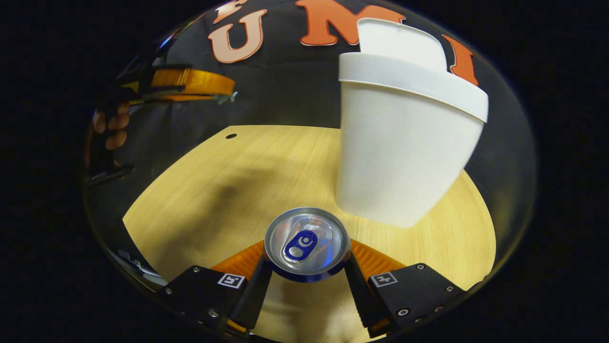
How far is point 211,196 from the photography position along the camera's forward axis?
0.970ft

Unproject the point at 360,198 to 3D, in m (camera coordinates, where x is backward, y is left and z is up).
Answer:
(-0.222, -0.086, -0.041)

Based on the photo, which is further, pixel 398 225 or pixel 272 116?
pixel 272 116

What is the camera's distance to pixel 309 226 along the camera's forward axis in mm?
108

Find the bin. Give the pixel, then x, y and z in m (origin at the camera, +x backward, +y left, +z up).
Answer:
(399, 142), at (-0.141, -0.104, 0.041)

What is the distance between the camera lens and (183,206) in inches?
10.63

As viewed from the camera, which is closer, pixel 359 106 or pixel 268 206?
pixel 359 106

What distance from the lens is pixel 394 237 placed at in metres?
0.205

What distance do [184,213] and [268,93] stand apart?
1.885 feet

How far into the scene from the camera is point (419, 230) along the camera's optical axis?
204 mm

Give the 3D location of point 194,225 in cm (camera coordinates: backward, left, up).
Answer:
(-23.3, 22.4, -11.5)

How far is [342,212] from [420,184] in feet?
0.480

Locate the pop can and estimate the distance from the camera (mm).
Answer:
(307, 243), 98 mm

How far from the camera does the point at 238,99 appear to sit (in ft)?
1.748

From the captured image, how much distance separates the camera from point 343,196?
0.240 metres

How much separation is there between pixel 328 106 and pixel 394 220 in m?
0.490

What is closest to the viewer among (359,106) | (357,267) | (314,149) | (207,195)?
(357,267)

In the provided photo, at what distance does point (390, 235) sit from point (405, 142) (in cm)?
17.6

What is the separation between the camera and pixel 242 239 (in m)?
0.219
